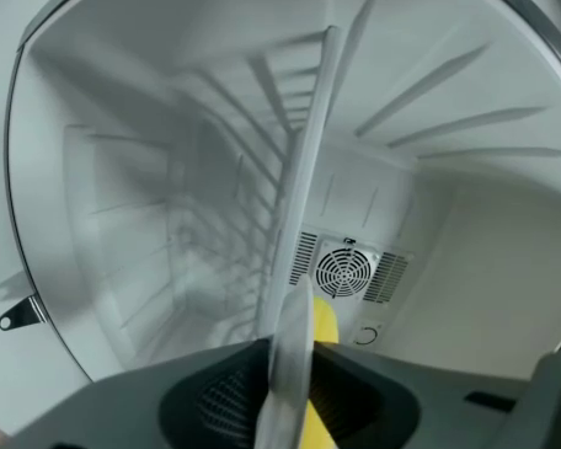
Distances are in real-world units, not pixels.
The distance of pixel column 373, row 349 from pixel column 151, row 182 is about 0.448 m.
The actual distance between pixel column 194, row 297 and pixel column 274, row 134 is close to 0.293 m.
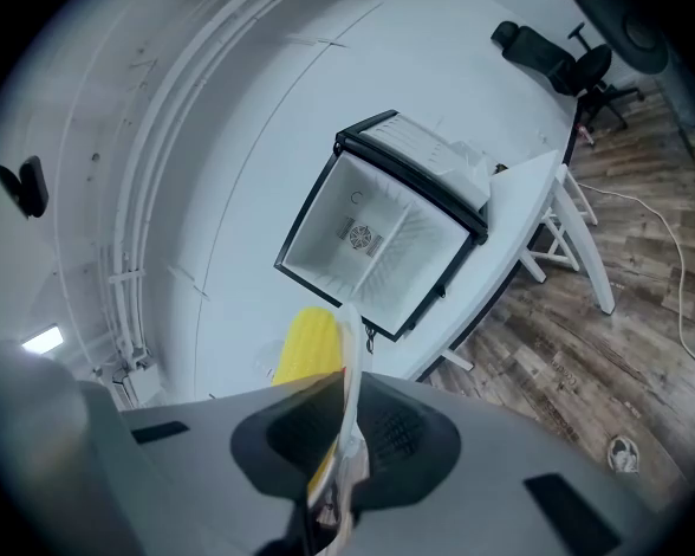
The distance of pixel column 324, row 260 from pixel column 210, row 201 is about 1.314 m.
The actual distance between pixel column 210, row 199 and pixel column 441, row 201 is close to 1.688 m.
